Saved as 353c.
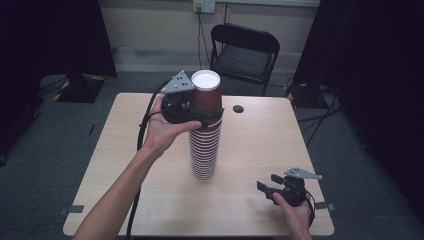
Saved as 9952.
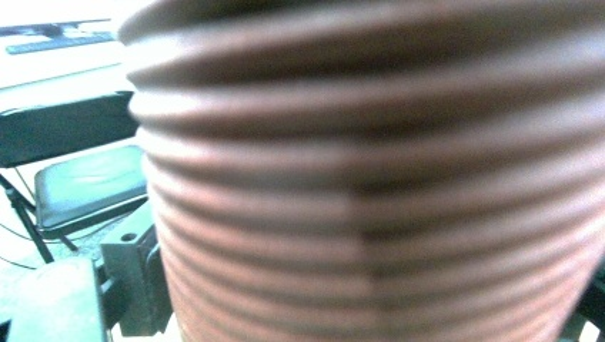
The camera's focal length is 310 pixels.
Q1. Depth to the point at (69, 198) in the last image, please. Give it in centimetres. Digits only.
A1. 97.1

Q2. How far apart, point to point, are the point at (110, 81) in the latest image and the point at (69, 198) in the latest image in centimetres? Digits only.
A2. 64.3

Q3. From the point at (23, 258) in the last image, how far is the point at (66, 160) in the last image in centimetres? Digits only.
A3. 46.3

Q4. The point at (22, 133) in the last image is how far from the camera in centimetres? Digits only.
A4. 74.4

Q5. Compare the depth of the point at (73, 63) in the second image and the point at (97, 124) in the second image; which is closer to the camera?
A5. point at (97, 124) in the second image

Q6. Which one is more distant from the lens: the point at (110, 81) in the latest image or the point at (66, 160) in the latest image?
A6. point at (110, 81) in the latest image

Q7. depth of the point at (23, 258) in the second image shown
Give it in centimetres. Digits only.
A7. 123.4

